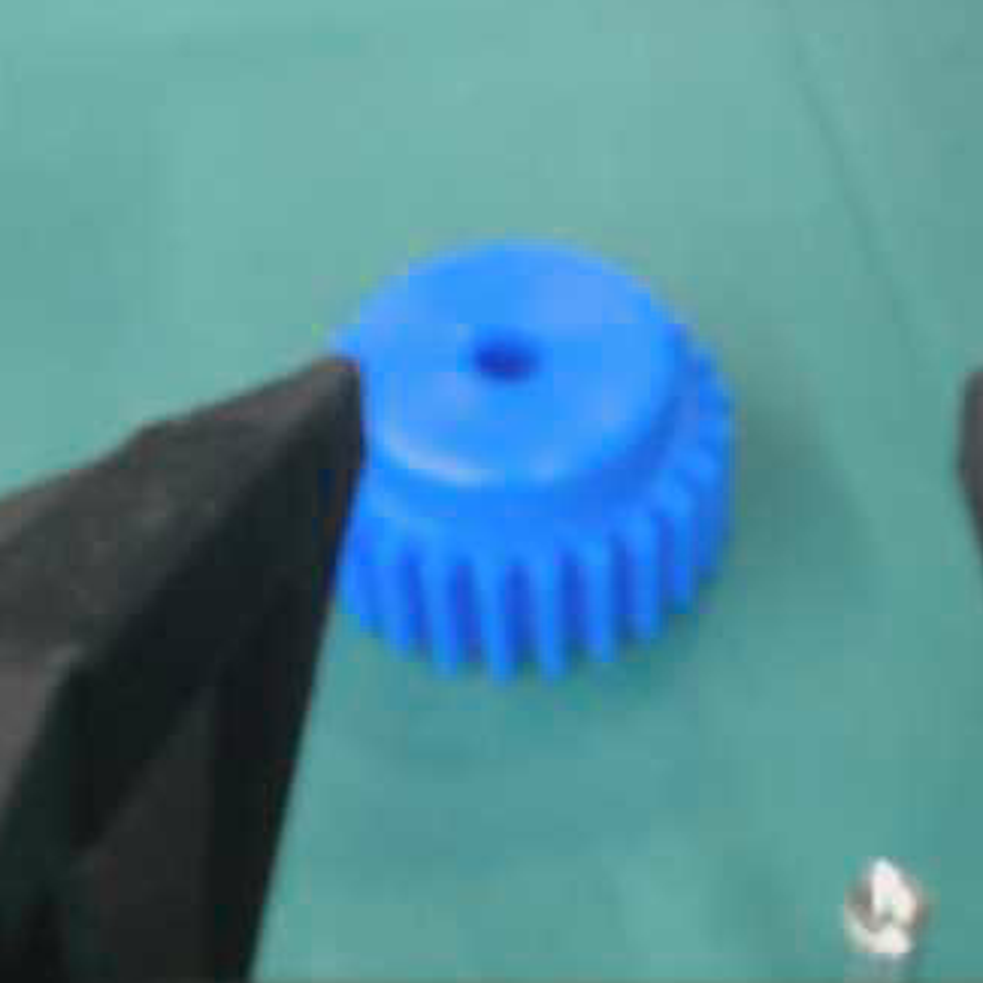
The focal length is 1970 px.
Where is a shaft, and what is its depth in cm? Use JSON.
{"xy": [881, 905], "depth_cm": 26.9}
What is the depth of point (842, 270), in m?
0.425
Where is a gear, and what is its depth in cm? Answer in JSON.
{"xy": [527, 455], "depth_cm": 32.8}
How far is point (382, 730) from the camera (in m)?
0.339
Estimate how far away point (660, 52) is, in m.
0.480
